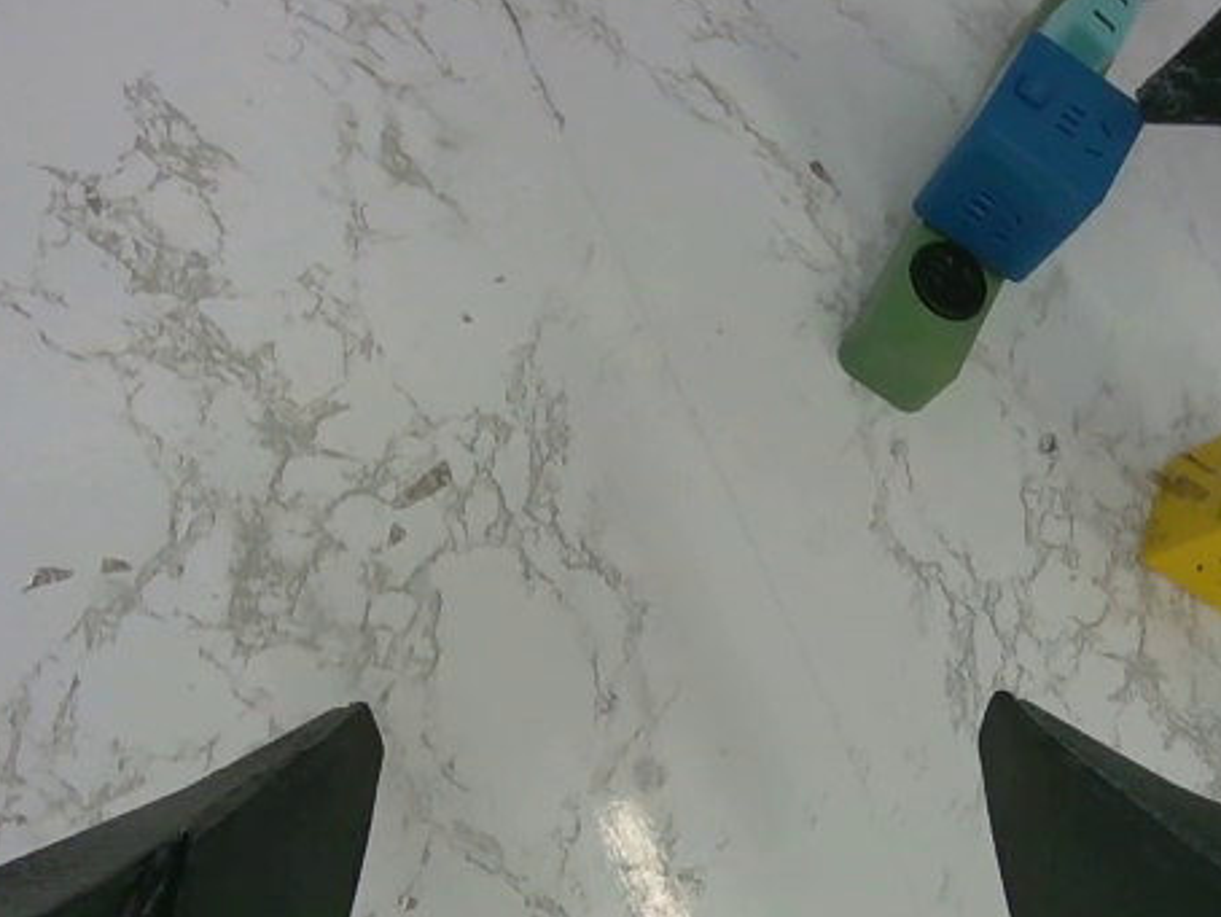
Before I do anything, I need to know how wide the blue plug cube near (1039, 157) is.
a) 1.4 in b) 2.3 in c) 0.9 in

b) 2.3 in

